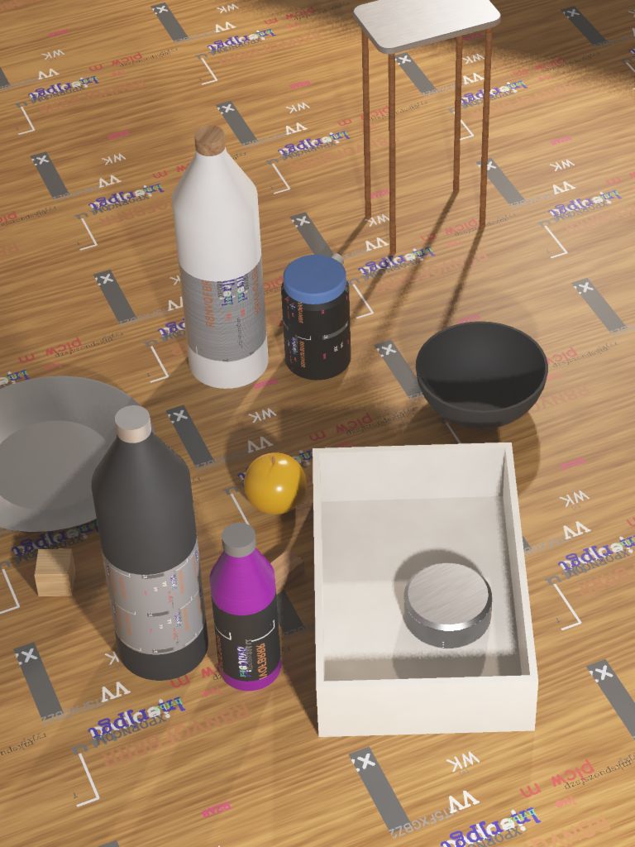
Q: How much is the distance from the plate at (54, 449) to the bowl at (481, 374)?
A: 0.47m.
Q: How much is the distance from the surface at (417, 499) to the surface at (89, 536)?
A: 0.34m.
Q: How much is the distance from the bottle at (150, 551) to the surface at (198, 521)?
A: 0.28m.
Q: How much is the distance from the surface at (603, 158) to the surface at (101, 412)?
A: 0.72m.
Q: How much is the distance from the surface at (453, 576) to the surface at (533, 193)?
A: 0.64m.
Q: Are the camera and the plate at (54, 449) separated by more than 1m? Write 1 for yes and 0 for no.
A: 1
